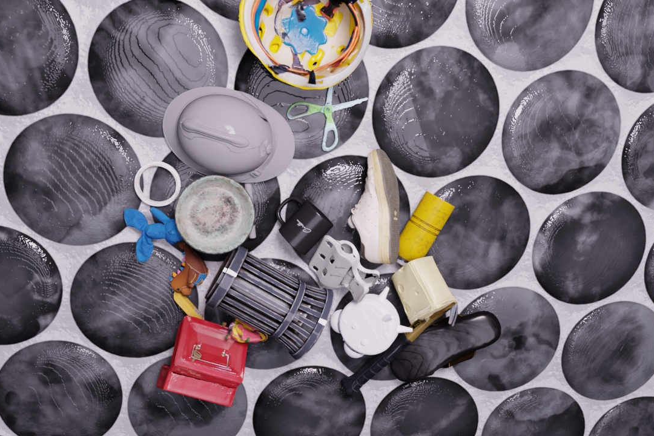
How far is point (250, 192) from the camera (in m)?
1.168
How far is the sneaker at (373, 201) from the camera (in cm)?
117.5
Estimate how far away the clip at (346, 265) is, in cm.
117.7
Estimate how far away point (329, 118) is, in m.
1.134
